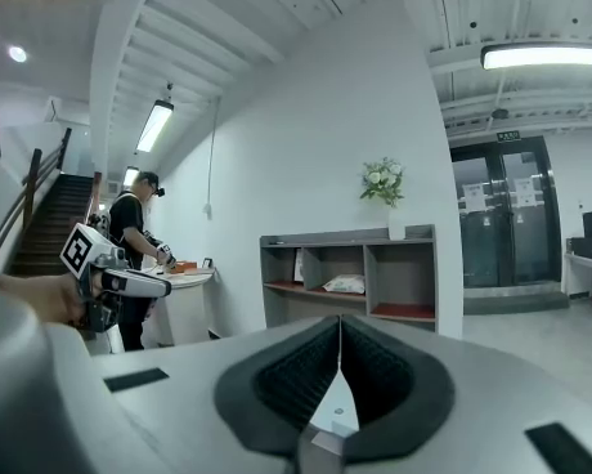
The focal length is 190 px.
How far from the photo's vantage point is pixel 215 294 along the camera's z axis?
182.2 cm

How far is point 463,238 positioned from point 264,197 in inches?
121.72

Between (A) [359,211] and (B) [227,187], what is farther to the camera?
(B) [227,187]

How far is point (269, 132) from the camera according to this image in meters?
1.270

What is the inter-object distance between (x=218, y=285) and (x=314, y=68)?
6.187ft

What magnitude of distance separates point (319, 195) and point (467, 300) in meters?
3.019

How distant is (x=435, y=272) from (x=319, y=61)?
1.390 m

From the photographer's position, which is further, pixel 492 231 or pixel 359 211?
pixel 492 231

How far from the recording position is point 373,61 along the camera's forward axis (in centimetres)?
73.8

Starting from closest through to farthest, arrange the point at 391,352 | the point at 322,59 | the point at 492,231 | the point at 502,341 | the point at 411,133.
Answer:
the point at 391,352
the point at 411,133
the point at 322,59
the point at 502,341
the point at 492,231

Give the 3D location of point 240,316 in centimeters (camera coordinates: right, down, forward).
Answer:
(-46.3, 63.5, 155.2)

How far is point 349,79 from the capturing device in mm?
844

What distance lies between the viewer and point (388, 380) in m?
0.064

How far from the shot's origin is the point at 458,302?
56.6 cm

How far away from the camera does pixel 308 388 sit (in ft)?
0.270

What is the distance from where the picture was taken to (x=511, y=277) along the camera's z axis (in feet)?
6.131

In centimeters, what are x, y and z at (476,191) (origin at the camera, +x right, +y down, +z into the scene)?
(284.8, -69.3, 220.1)

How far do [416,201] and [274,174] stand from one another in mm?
874

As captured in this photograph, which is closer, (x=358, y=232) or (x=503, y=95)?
(x=358, y=232)

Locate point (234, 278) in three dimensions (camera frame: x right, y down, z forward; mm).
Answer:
(-491, 334, 1568)

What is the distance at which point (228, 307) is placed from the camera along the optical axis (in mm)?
1670

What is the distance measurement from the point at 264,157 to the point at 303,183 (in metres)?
0.432

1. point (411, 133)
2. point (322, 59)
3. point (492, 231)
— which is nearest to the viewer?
point (411, 133)
